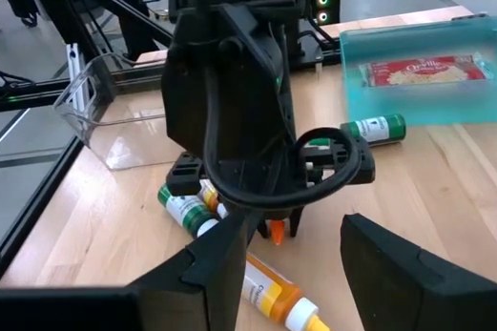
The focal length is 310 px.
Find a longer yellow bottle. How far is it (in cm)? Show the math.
Position in the image: (274, 295)
Edge pixels: (276, 320), (298, 288)
Apparent span = sqrt((298 - 276)^2 + (320 - 288)^2) = 39 px
Real span: about 3.1 cm
Depth = focal length * real span / apparent span = 310 * 3.1 / 39 = 24.6 cm
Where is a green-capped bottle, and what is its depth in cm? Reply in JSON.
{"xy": [382, 130], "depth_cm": 38.1}
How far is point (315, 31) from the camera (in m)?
0.613
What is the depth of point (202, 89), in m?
0.151
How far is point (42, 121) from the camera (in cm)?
229.0
